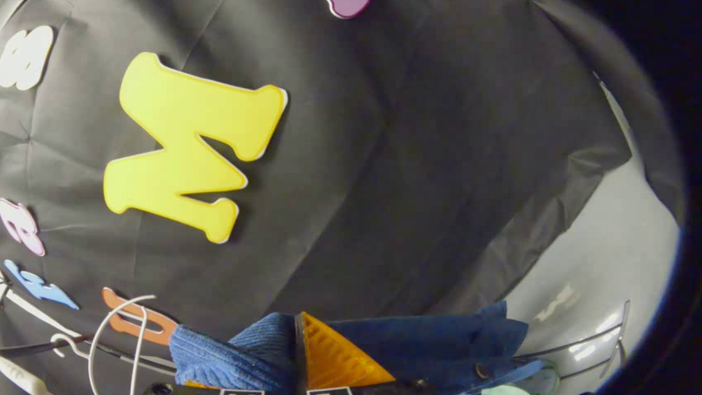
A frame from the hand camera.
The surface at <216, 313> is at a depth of 546 mm.
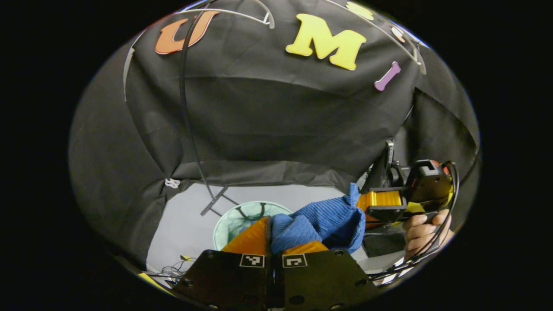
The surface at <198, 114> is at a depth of 565 mm.
